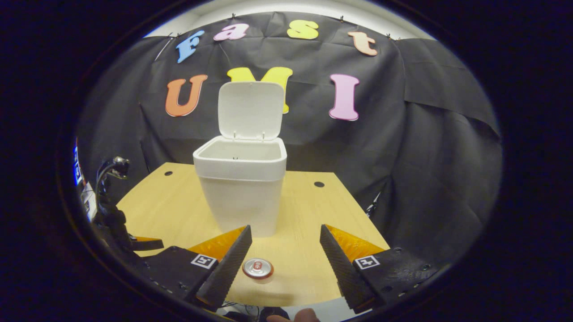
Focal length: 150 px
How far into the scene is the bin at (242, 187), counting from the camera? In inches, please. I'd estimate 11.0 inches.
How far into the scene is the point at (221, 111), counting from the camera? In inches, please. I'd estimate 14.2 inches.
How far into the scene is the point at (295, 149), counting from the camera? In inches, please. I'd estimate 29.7 inches.
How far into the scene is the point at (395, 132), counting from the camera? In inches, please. I'd estimate 26.3 inches.
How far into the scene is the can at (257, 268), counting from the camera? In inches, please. I'd estimate 8.6 inches.
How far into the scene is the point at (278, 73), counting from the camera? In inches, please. I'd estimate 23.2 inches.
